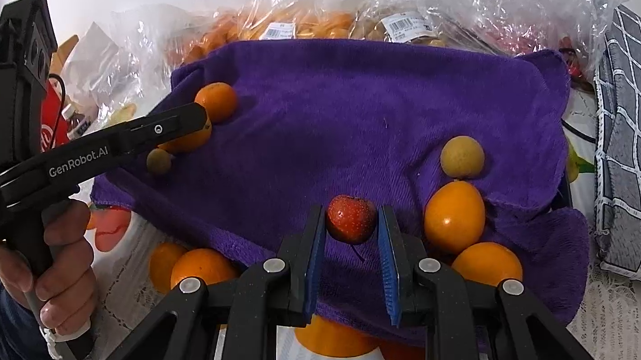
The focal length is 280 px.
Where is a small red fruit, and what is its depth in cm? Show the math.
Pixel: (349, 217)
Edges: (326, 214), (374, 226)
Span in the image = √((374 − 326)² + (226 − 214)²) = 49 px
Real span ≈ 2.1 cm
Distance from the camera = focal length × real span ÷ span in the image = 280 × 2.1 ÷ 49 = 12.0 cm
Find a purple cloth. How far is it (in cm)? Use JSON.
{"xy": [332, 117], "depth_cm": 22.1}
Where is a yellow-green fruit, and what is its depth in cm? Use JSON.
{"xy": [462, 155], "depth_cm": 15.2}
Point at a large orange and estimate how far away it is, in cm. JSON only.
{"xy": [454, 217], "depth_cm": 11.9}
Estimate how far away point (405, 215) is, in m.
0.146
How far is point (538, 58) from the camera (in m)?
0.195
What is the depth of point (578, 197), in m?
0.141
